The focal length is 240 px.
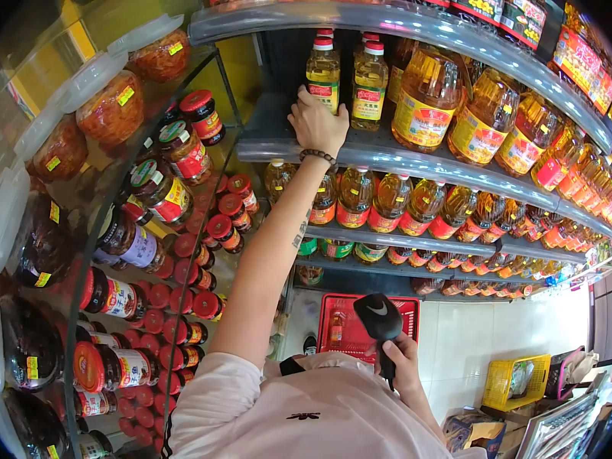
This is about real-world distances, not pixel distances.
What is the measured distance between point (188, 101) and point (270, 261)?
340mm

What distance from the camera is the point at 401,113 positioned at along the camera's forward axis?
39.0 centimetres

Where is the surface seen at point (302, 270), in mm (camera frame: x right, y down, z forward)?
(-19, 243, 1376)

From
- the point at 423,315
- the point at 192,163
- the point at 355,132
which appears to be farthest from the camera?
the point at 423,315

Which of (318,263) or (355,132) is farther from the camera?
(318,263)

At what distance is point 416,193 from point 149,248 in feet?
2.199

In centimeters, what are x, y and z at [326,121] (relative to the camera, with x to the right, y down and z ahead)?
(3.8, -19.6, 39.3)

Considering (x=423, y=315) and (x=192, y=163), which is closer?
(x=192, y=163)

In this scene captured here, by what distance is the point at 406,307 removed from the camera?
3.591 feet

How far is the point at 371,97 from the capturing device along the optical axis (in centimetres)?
38.8

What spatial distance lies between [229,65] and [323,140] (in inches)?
19.00

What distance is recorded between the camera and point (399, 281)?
1.513 m

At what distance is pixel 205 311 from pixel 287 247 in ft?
0.924

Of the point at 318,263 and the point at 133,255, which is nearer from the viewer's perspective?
the point at 133,255

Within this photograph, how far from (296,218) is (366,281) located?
4.448 ft

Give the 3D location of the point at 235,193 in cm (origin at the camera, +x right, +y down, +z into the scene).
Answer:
(-19.2, -10.0, 61.7)

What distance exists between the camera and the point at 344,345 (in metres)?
1.169

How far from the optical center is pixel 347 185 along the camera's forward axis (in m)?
0.642

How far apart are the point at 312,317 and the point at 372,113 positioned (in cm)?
149.2

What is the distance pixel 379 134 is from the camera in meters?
0.465

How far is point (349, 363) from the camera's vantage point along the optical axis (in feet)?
1.767

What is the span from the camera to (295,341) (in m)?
1.516

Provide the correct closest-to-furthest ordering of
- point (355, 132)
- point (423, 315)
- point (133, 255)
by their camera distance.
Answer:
point (133, 255) < point (355, 132) < point (423, 315)
